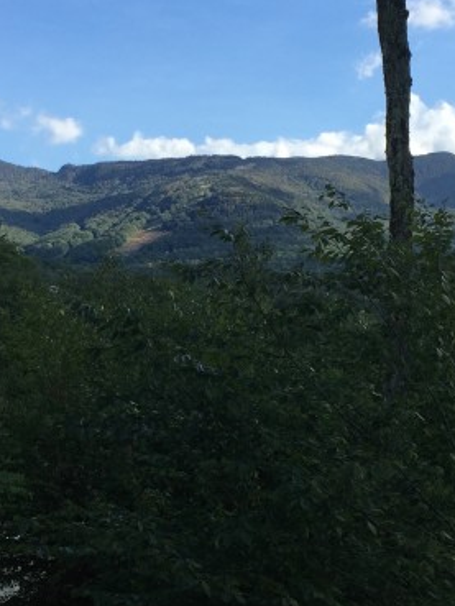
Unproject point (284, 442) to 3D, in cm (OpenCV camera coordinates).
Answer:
(38, 91, 598)

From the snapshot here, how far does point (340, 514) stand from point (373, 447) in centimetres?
67

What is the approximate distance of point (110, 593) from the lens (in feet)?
22.1

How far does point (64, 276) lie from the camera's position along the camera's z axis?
75630 mm

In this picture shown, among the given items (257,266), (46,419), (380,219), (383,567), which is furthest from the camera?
(46,419)

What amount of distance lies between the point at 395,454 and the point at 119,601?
2213 mm

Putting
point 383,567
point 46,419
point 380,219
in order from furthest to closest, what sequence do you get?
point 46,419
point 380,219
point 383,567

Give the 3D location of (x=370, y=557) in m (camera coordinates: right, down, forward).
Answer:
(0.94, 1.66, 5.97)

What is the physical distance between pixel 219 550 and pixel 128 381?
1.56 m

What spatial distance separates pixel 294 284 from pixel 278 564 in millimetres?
2284

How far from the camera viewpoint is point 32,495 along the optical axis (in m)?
10.5

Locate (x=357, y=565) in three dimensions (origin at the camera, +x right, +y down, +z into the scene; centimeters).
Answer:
(86, 174, 608)

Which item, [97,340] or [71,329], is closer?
[97,340]

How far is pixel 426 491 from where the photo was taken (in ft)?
20.2

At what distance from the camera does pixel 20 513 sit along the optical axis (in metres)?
11.0

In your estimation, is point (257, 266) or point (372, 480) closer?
point (372, 480)

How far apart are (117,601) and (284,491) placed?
1699 millimetres

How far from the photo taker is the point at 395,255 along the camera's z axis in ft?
23.0

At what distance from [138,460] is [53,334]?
7035 mm

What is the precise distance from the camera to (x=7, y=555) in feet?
37.7

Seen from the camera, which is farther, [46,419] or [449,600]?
[46,419]

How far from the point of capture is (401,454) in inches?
242

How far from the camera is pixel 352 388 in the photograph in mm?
6393
